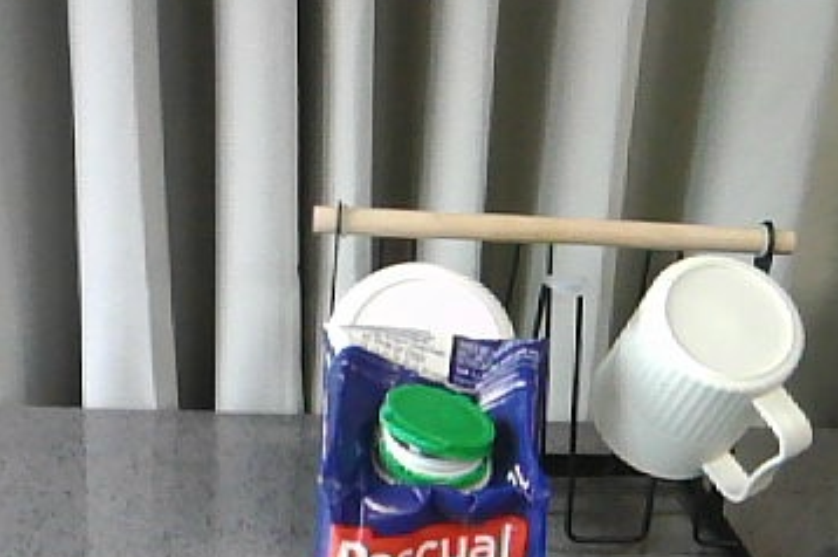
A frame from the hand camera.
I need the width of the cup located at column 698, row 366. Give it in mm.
About 98 millimetres, judging by the image.
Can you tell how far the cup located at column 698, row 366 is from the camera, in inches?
20.5 inches or so.
